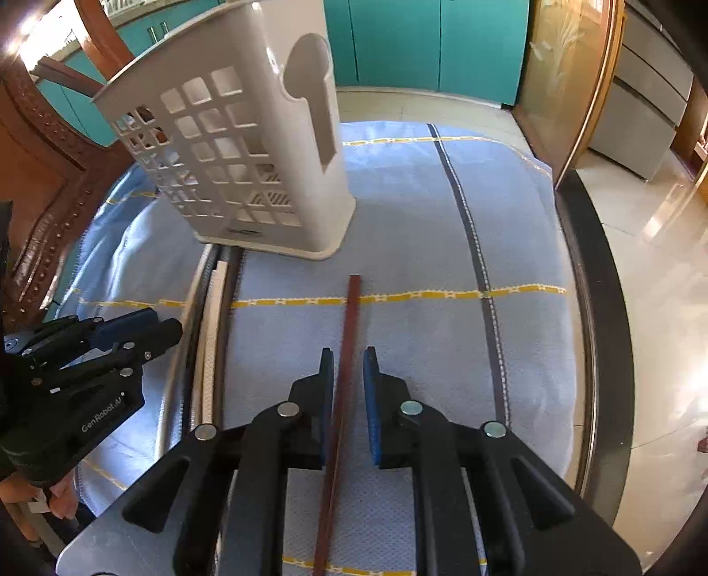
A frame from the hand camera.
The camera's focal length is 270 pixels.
The brown chopstick @ (350,319) — depth?
Answer: 154 millimetres
What's the range from the camera to the spot at pixel (374,480)?
Answer: 109 millimetres
I'd like the distance from the camera to the spot at pixel (139,186).
Answer: 243 millimetres
Give me the depth of the spot at pixel (395,64).
Answer: 1004 millimetres
From where this photo was taken, how far away is the spot at pixel (411,171)?
Answer: 204 millimetres
how far away is the spot at pixel (139,186) from the brown chopstick @ (350,319)
Answer: 307 millimetres
Please compute the straight-line distance between the spot at pixel (417,450) and the spot at pixel (379,177).
Answer: 195 millimetres
